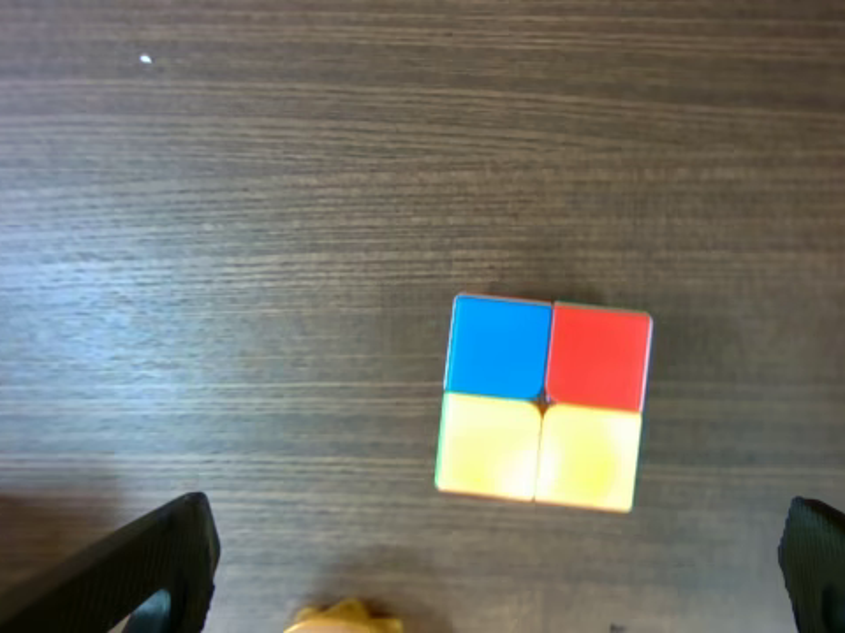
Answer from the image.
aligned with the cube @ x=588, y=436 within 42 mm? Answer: yes
